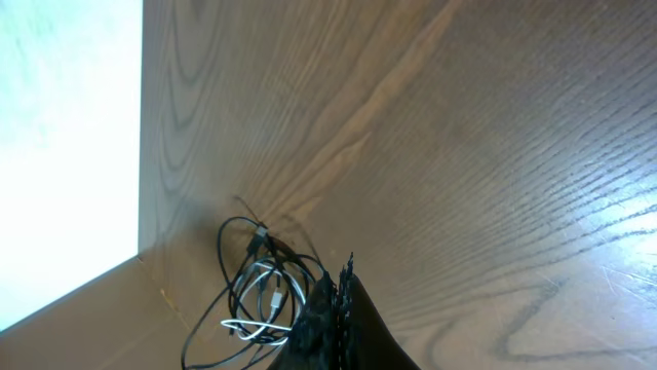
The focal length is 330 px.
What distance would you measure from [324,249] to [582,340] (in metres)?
0.253

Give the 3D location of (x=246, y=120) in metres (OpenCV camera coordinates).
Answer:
(-0.093, -0.074, 0.395)

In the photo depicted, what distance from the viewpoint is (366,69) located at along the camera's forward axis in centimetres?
26.9

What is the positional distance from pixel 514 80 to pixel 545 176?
0.218 feet

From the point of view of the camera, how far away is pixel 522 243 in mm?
248

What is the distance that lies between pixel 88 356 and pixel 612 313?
109.7cm

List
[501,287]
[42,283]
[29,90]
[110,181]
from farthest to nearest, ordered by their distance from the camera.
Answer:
[42,283]
[110,181]
[29,90]
[501,287]

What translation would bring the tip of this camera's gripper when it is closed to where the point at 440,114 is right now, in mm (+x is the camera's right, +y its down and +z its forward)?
(86, -86, 151)

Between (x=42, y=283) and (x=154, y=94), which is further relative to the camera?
(x=42, y=283)

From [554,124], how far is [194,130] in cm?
43.6

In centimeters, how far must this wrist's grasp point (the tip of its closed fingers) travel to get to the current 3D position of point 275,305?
48.4

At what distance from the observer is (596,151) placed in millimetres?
196

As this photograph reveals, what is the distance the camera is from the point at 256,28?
1.066ft

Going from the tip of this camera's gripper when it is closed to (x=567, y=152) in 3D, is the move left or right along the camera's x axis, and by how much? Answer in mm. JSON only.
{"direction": "right", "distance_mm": 151}

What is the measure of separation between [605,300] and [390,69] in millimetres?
223

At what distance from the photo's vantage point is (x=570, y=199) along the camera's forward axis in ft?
0.708

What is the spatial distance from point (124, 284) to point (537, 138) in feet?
3.652

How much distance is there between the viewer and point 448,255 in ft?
0.968

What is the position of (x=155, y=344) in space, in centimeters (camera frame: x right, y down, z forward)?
(-48.3, 45.8, 93.8)

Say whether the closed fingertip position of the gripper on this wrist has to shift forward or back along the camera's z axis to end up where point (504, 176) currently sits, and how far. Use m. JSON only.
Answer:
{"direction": "forward", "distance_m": 0.141}

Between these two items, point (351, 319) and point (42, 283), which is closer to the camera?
point (351, 319)

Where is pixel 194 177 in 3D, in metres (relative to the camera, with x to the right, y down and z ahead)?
(-0.215, -0.010, 0.547)

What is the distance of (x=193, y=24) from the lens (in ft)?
1.254

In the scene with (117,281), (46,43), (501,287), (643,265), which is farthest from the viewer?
(117,281)

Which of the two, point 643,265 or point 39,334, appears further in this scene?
point 39,334

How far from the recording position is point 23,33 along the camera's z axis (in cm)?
36.4

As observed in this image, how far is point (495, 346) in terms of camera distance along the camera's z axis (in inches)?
12.03
